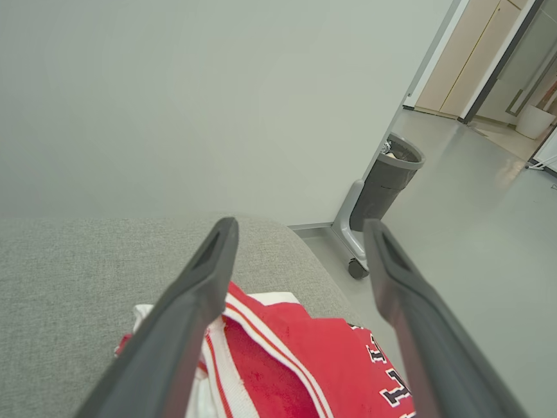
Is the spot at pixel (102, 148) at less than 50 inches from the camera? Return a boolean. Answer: True
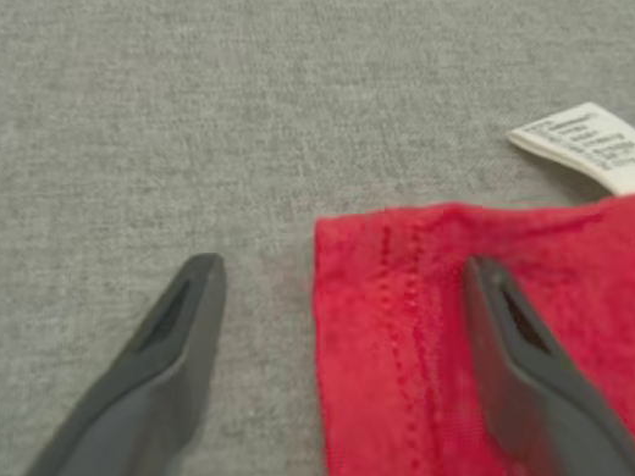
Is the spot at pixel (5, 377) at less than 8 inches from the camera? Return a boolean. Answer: True
